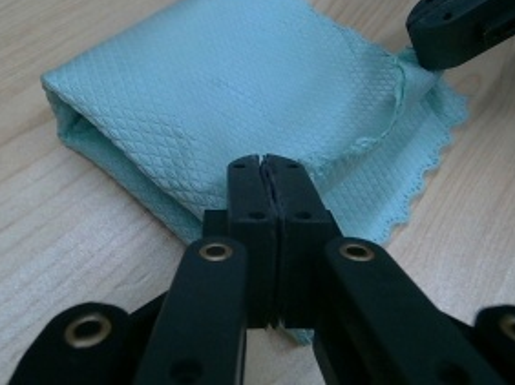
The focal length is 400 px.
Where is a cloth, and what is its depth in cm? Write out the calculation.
Location: (220, 103)
Edges: (114, 38), (407, 209)
Span in the image = √((407 − 114)² + (209 − 38)²) = 339 px
True span ≈ 11.4 cm
Distance = focal length × true span ÷ span in the image = 400 × 11.4 ÷ 339 = 13.5 cm
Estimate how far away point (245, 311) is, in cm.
6.0
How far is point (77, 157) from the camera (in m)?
0.139
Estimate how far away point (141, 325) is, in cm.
6.2
